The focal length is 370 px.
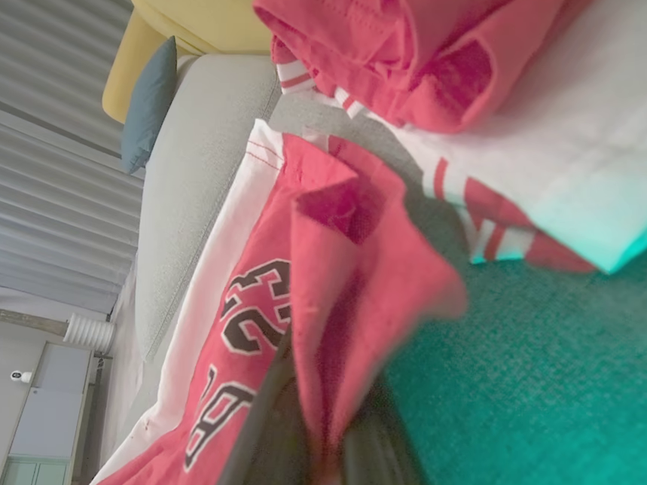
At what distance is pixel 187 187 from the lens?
0.593 metres

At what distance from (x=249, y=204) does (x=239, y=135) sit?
38.1cm

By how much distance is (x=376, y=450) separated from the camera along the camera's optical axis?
0.192ft

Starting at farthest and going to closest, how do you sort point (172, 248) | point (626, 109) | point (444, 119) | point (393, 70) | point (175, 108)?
point (175, 108)
point (172, 248)
point (393, 70)
point (444, 119)
point (626, 109)

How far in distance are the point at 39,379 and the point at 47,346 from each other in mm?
334

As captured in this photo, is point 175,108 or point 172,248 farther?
point 175,108

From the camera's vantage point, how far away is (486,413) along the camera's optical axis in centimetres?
8.6

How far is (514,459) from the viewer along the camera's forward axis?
0.078 m

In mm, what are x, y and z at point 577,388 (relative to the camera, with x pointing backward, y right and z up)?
(-75, 53, -31)

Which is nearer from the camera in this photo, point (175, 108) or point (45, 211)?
point (175, 108)

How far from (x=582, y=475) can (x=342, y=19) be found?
0.148 m

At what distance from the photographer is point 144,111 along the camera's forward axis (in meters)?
1.497

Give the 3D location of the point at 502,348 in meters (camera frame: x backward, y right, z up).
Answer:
(-0.089, 0.044, -0.026)

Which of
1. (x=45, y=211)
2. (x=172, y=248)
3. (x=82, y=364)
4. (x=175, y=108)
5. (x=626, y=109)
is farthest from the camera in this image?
(x=45, y=211)

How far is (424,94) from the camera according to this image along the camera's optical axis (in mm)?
97

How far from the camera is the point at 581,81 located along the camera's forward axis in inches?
3.07

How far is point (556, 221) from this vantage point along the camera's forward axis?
6.8 cm

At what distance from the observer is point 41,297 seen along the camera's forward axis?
358.3 cm

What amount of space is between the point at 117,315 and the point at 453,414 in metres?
3.968

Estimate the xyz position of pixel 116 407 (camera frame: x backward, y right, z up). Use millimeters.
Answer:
(-2236, -1313, -1040)

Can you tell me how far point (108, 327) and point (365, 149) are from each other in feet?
12.006

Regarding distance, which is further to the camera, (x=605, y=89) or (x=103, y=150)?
(x=103, y=150)

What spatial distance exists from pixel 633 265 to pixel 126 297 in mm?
3821
